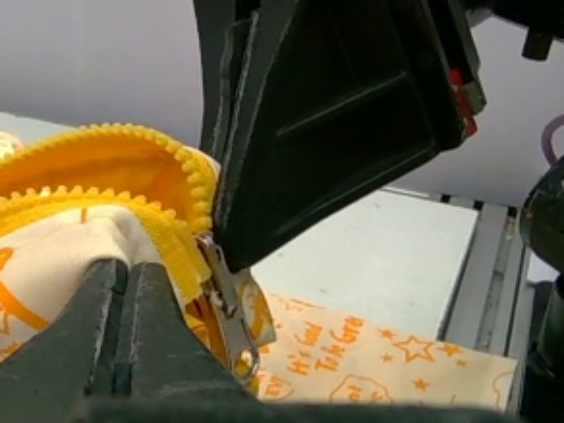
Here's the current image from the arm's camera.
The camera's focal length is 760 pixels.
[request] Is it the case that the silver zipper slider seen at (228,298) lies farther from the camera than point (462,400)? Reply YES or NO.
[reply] NO.
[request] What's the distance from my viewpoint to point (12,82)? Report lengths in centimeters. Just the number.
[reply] 90.0
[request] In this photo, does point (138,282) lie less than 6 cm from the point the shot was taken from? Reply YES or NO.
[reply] NO.
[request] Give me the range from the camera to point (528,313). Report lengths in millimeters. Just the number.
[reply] 575
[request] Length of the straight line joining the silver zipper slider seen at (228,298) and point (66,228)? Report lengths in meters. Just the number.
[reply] 0.048
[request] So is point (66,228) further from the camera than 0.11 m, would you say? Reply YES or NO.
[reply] YES.
